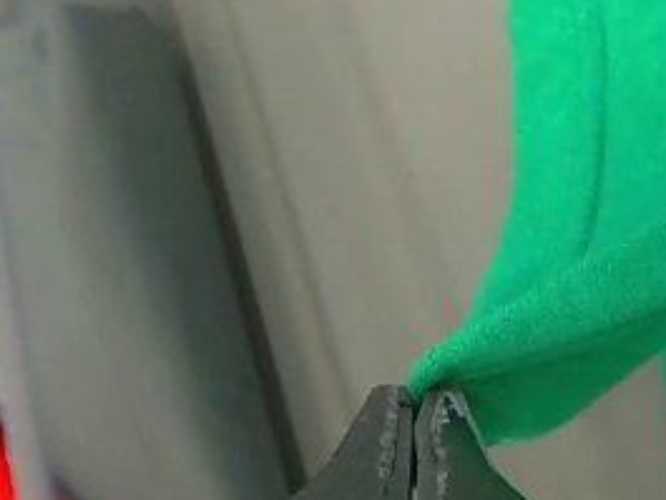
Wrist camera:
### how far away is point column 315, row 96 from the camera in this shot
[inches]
10.7 inches.

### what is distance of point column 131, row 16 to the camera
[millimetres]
Depth: 301 millimetres.

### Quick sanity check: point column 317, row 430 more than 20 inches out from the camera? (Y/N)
N.

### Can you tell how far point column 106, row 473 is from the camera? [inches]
Approximately 9.8 inches.

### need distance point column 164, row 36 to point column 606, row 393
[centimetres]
18.4 centimetres or so.

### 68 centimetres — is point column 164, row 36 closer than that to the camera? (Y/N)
Y.

